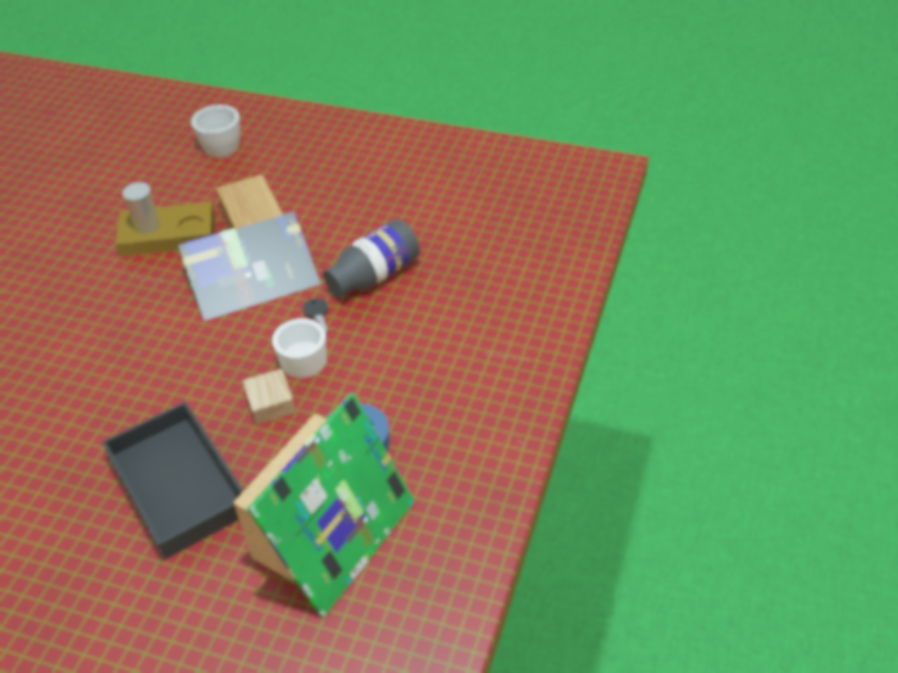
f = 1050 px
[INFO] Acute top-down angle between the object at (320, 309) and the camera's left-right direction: 72 degrees
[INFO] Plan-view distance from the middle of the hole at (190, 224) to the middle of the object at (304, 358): 22.5 centimetres
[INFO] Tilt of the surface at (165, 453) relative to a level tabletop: 0 degrees
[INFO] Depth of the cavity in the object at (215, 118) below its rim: 3.6 centimetres
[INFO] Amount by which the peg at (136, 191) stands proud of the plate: 4.6 centimetres
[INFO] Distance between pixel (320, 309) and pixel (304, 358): 8.9 centimetres
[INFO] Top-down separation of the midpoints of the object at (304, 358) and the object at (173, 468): 16.8 centimetres
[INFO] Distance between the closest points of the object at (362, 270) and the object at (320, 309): 1.0 centimetres
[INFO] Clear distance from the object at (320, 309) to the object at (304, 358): 1.4 centimetres
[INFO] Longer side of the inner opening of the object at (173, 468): 11.9 centimetres
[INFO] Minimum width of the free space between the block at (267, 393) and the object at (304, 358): 0.9 centimetres
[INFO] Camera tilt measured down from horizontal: 47 degrees
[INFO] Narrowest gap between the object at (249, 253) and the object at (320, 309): 2.1 centimetres
